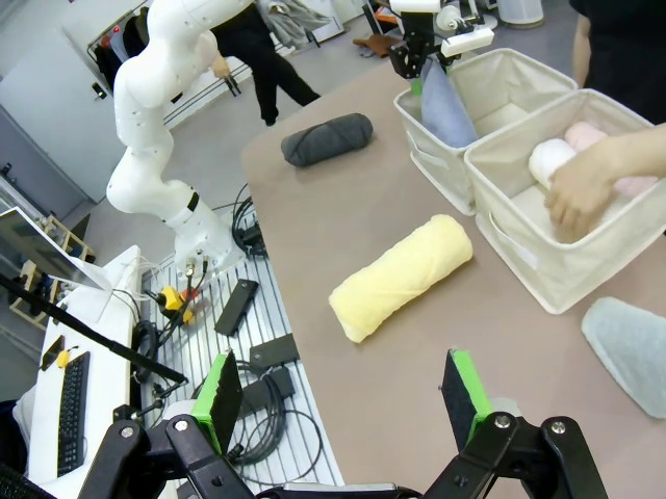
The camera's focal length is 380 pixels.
Does the yellow roll have a width larger than 200 millimeters? no
Moving the yellow roll horizontally to reach the keyboard near column 75, row 385: right or left? left
Measured from the keyboard near column 75, row 385, is the yellow roll up or down in the camera frame? up
With respect to the camera, is the keyboard near column 75, row 385 moved farther or closer when it's brought to the yellow roll? closer
